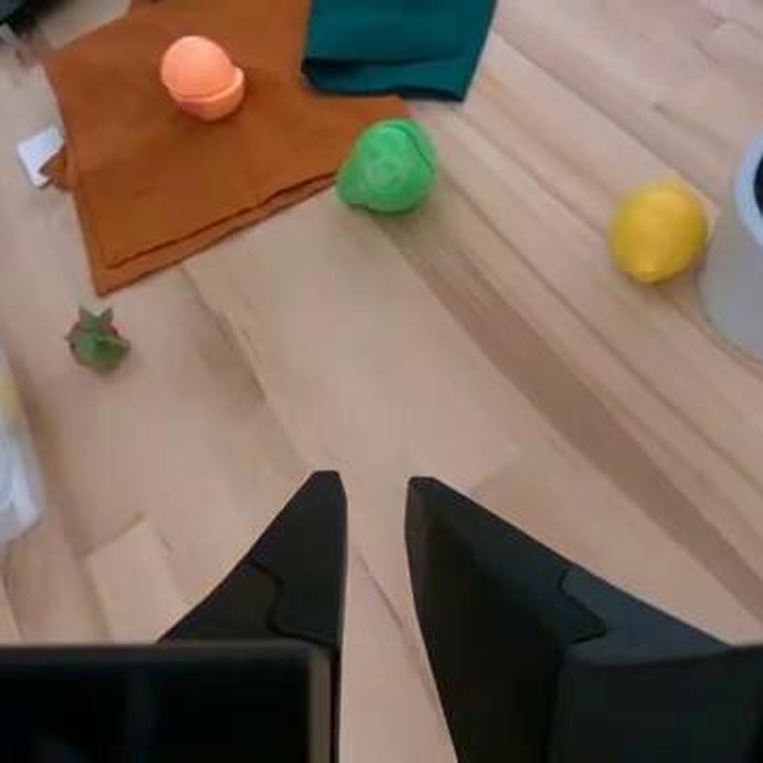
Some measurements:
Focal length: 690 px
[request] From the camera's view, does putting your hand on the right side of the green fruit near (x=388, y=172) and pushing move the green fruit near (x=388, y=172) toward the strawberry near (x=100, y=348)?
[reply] Yes.
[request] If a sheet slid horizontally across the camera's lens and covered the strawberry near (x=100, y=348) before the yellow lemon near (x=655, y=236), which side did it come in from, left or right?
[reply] Left.
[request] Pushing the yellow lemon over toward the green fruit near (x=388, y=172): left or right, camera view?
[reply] Left.
